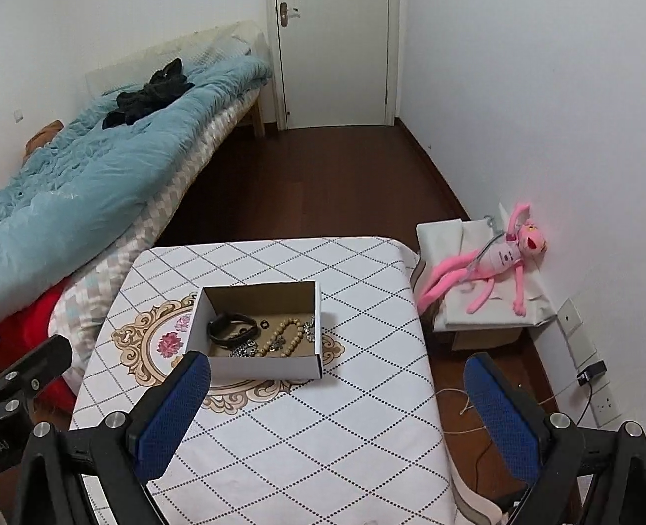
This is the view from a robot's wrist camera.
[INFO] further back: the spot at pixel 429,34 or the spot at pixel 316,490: The spot at pixel 429,34
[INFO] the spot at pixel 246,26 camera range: 1.6 meters
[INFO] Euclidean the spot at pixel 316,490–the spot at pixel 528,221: 0.9 meters
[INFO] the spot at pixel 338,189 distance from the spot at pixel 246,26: 1.4 meters
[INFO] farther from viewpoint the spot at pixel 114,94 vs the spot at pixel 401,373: The spot at pixel 114,94
